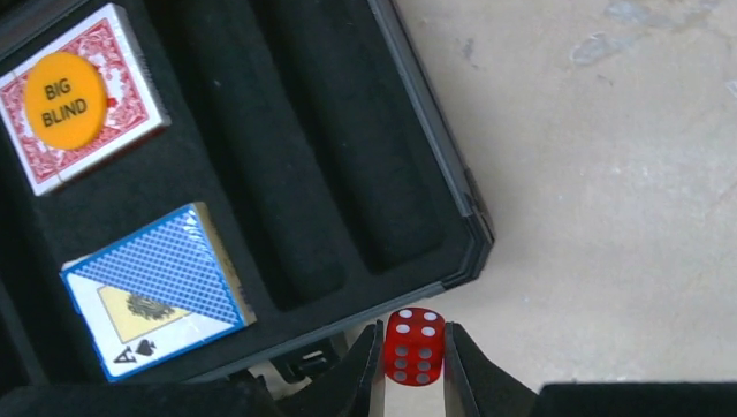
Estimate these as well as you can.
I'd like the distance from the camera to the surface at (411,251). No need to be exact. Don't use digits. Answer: Twenty-four centimetres.
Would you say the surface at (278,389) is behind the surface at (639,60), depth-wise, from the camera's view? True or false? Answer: True.
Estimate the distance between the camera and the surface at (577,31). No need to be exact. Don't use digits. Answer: Twenty-four centimetres.
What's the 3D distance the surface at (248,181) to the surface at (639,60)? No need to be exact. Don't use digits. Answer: Twenty-one centimetres.
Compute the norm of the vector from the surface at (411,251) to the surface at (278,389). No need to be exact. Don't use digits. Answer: Twelve centimetres.
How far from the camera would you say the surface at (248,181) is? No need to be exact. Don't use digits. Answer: Twenty-seven centimetres.
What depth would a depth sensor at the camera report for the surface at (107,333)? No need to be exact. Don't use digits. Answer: Twenty-seven centimetres.
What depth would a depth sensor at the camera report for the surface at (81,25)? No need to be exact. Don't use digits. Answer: Twenty-six centimetres.
